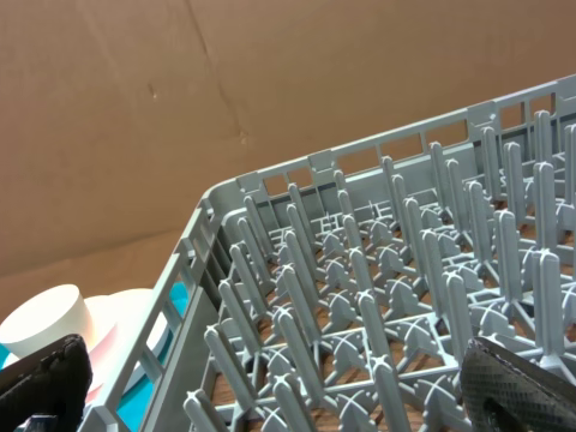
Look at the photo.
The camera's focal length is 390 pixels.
How far back from the lens is the surface at [169, 88]?
around 56.8 centimeters
distance camera the surface at [162, 244]
around 65.3 centimeters
What depth would a depth sensor at the camera report for the surface at [359, 219]?
around 48.2 centimeters
What's the distance between the surface at [202, 88] and the surface at [169, 88]?
around 4.9 centimeters
What's the distance to the surface at [522, 46] from the camera position?
around 49.9 centimeters
From the viewpoint of this shot, is the surface at [105, 71] under 26 centimeters away? Answer yes or no.
no
Range to the surface at [202, 88]?
around 56.4 centimeters
What's the 3D distance the surface at [522, 46] to the surface at [105, 71]?
around 57.2 centimeters
